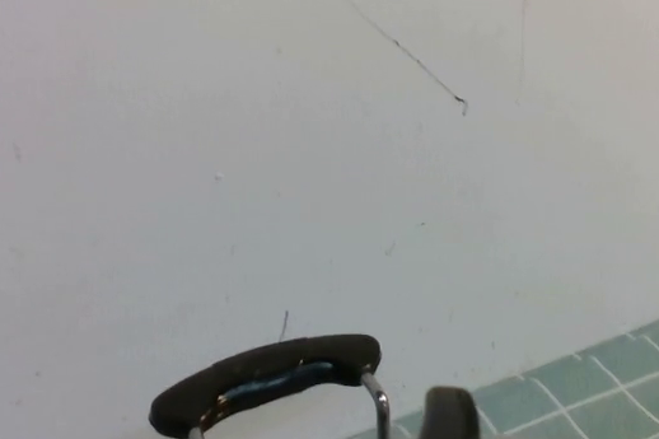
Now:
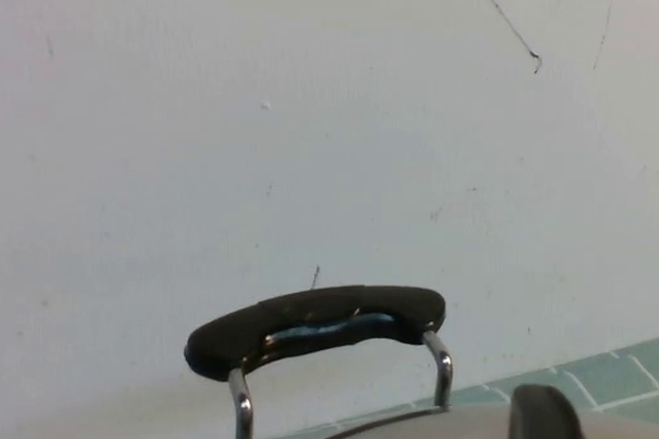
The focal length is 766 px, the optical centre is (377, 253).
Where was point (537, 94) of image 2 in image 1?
[466, 134]
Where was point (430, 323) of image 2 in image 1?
[367, 366]
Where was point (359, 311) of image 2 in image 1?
[303, 361]
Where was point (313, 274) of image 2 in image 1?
[283, 319]
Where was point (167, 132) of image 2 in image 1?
[130, 209]
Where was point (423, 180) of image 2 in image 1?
[371, 221]
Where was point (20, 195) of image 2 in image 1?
[4, 280]
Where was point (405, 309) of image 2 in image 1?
[343, 356]
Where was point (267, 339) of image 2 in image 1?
[220, 398]
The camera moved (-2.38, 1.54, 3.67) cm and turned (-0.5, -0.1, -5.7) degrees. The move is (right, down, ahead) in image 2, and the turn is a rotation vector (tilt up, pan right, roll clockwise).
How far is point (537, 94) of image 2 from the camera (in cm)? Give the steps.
In image 1: (466, 134)
Lens distortion: small
Without the rotation = (466, 134) rotated by (0.5, 0.1, 5.7) degrees = (479, 137)
Disparity in x = 479 - 537 = -58 px
Pixels from centre = 479 - 377 = 102 px
Depth = (focal length × move right - pixels from centre × move ahead) / disparity = (766 × (-2.38) - 102 × 3.67) / (-58) = (-1823.08 - 374.34) / (-58) = -2197.42 / (-58) = 37.9 cm
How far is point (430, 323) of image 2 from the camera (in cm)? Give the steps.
In image 1: (367, 366)
Lens distortion: small
Without the rotation = (367, 366) rotated by (0.5, 0.1, 5.7) degrees = (358, 358)
Disparity in x = 358 - 430 = -72 px
Pixels from centre = 358 - 377 = -19 px
Depth = (focal length × move right - pixels from centre × move ahead) / disparity = (766 × (-2.38) - (-19) × 3.67) / (-72) = (-1823.08 - (-69.73)) / (-72) = -1753.35 / (-72) = 24.4 cm
